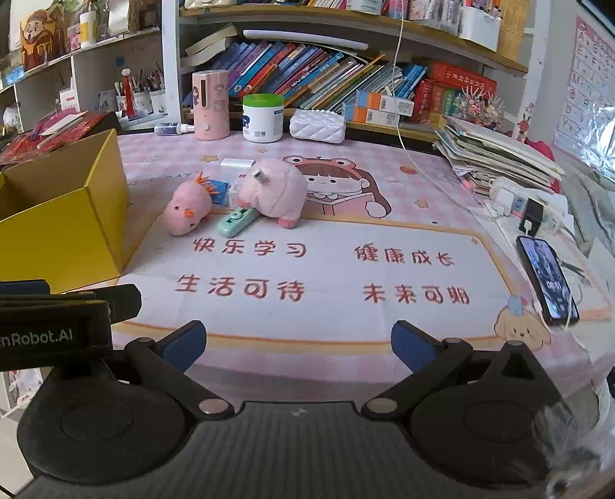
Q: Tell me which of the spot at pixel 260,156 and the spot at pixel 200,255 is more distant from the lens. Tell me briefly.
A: Looks like the spot at pixel 260,156.
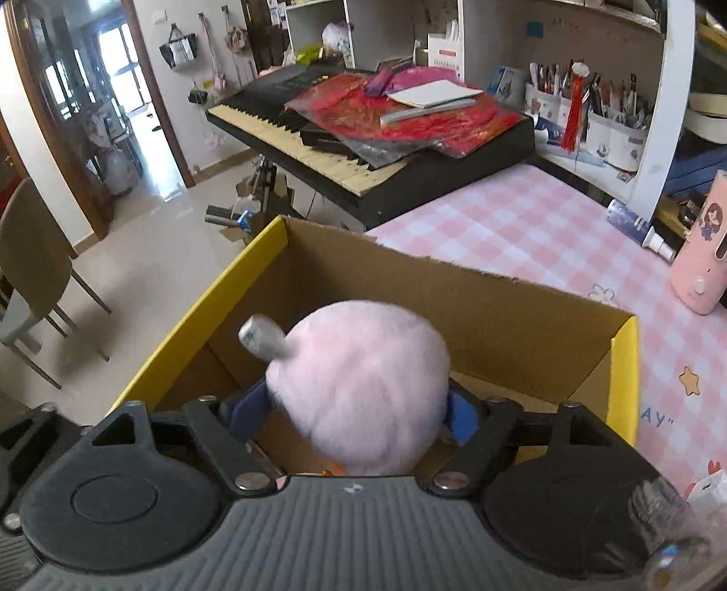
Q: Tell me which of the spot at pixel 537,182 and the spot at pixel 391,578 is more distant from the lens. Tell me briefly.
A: Looks like the spot at pixel 537,182.
